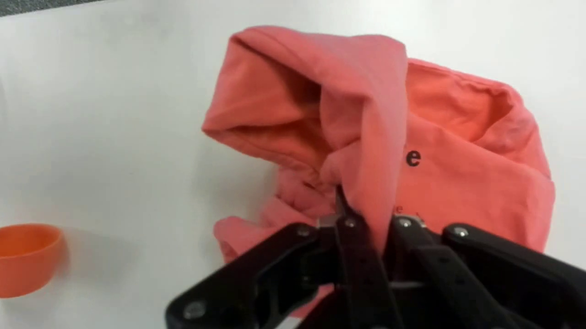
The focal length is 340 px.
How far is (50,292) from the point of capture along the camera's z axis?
31.0cm

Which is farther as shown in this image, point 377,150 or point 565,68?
point 565,68

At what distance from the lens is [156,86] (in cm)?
30.0

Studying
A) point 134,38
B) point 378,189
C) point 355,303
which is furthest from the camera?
point 134,38

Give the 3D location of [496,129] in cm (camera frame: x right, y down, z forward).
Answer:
(17.9, -3.2, 29.7)

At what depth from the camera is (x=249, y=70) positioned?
166 mm

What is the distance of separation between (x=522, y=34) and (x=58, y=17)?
41.8 centimetres

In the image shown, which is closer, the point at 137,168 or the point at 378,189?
the point at 378,189

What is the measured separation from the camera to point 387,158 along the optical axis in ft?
0.44

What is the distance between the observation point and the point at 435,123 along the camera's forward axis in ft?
0.99

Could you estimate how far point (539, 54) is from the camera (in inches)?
12.24

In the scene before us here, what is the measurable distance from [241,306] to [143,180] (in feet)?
0.82

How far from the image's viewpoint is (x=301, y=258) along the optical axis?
4.51 inches

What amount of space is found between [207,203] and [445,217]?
0.21 m

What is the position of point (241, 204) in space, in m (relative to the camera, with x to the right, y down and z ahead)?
(-0.048, 0.036, 0.309)

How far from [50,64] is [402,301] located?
1.122 feet

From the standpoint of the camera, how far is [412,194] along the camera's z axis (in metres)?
0.28
